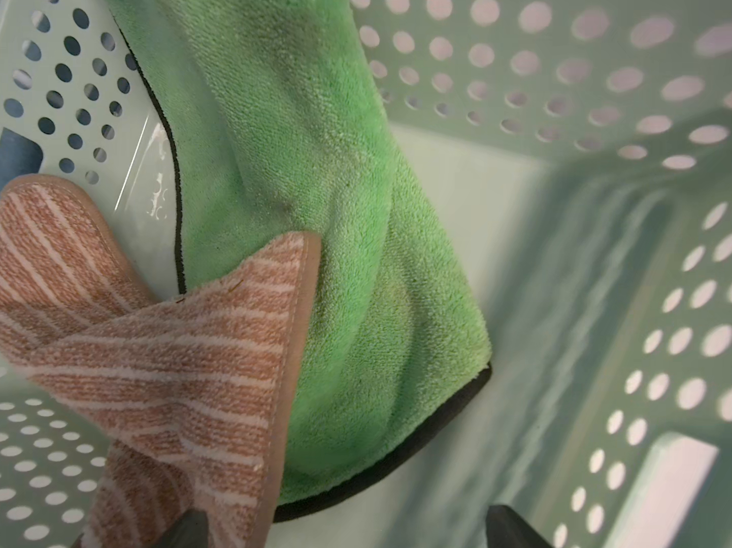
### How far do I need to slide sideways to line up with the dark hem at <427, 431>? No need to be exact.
0.03 meters to the right.

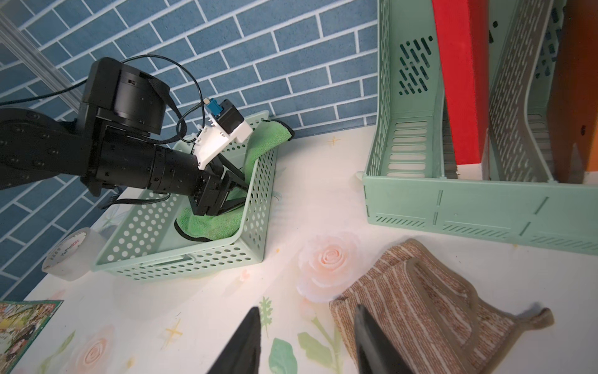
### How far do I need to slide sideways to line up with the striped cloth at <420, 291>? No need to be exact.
0.12 meters to the right.

